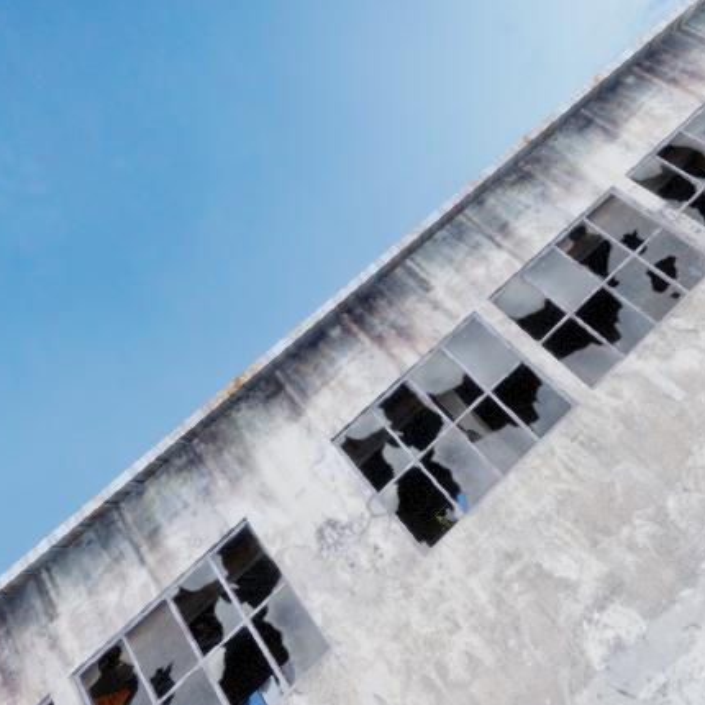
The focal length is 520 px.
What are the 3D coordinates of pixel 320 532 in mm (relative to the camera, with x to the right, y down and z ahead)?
(-502, 3066, 9472)

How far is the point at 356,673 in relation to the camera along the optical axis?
8589 mm

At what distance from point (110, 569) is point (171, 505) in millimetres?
1437

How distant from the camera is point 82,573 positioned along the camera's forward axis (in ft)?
33.8

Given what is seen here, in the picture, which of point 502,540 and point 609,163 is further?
point 609,163

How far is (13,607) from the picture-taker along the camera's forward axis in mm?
10408

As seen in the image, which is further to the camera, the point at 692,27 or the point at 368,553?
the point at 692,27

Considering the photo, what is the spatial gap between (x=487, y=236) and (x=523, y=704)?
807cm

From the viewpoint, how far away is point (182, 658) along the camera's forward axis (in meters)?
16.4

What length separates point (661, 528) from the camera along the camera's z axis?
812cm

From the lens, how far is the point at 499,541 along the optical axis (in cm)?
867

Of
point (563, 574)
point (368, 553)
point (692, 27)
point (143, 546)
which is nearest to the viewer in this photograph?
point (563, 574)

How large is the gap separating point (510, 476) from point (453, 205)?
550 centimetres

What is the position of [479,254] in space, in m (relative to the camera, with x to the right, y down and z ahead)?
(2.67, -2.06, 10.59)

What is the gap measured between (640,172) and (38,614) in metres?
20.7

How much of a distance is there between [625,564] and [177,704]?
83.5ft

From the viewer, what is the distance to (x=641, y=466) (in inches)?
334

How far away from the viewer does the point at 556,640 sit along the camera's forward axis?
26.3 ft

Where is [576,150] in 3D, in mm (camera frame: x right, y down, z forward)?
(4985, -4513, 10912)

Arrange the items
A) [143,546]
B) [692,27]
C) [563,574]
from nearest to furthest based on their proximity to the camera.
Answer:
[563,574] → [143,546] → [692,27]

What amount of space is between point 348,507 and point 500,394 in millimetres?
17073

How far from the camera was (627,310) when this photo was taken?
24.9 meters

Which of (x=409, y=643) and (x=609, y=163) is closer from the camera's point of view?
(x=409, y=643)
